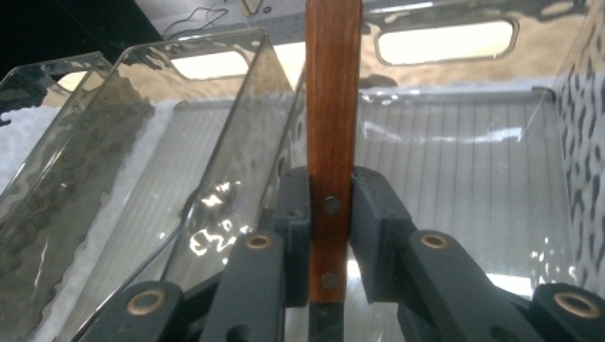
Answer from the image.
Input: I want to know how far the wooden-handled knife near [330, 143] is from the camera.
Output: Its depth is about 3.3 in.
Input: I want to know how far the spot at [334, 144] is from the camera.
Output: Its depth is about 3.3 in.
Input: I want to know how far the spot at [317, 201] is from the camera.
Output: Its depth is about 3.5 in.
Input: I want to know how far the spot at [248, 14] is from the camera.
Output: Its depth is about 62.2 in.
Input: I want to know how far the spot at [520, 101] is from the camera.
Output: Its depth is about 8.7 in.
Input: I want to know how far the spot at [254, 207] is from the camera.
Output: Its depth is about 8.9 in.
